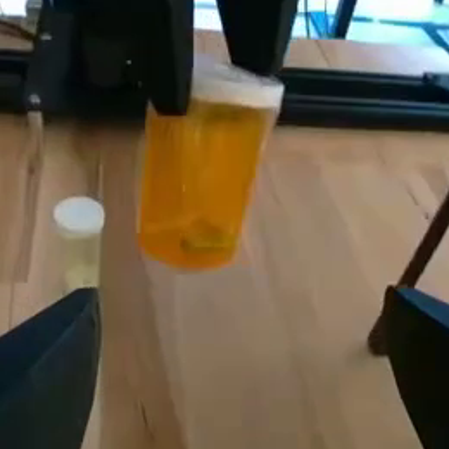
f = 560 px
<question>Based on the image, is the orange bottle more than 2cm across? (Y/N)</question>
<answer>Y.</answer>
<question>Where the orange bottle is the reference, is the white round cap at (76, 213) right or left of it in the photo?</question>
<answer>Left.</answer>
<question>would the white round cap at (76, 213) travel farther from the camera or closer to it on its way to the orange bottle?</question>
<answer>Closer.</answer>
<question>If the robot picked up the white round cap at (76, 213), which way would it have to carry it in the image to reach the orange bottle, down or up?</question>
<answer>Up.</answer>
